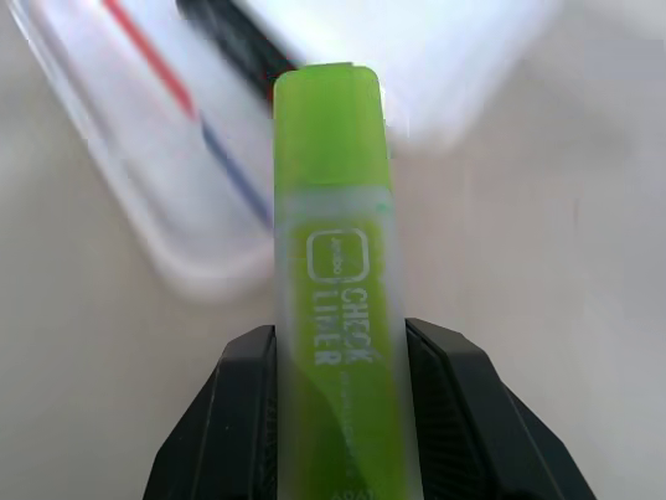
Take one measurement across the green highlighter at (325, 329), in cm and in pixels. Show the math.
Physical size ≈ 2.1 cm
Edges: (281, 330), (403, 329)
Size in pixels = √((403 - 281)² + (330 - 329)²) = 122 px
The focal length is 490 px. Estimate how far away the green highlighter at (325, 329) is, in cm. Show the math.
Depth = focal length × physical size / size in pixels = 490 × 2.1 / 122 = 8.4 cm
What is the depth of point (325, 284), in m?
0.085
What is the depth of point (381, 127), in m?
0.101
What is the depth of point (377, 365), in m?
0.081
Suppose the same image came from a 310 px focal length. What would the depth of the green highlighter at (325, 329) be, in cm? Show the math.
Depth = focal length × physical size / size in pixels = 310 × 2.1 / 122 = 5.3 cm
